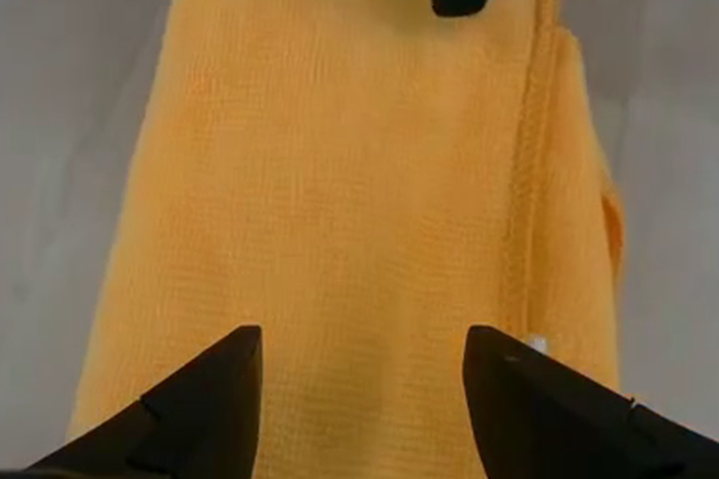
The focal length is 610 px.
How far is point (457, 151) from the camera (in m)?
0.14
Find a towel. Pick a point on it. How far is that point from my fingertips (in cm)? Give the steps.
Where the fingertips would meet: pixel (364, 363), depth ~ 11.0 cm
Towel: pixel (371, 207), depth ~ 14.2 cm
Ahead = object depth - fingertip depth = 14.2 - 11.0 = 3.2 cm
Right of the fingertips ~ 0.5 cm
Down from the fingertips ~ -3.1 cm
Straight-line distance = sqrt(ahead**2 + right**2 + down**2) = sqrt(3.2**2 + 0.5**2 + (-3.1)**2) = 4.5 cm
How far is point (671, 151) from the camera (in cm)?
17.2
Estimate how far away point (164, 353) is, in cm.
13.0
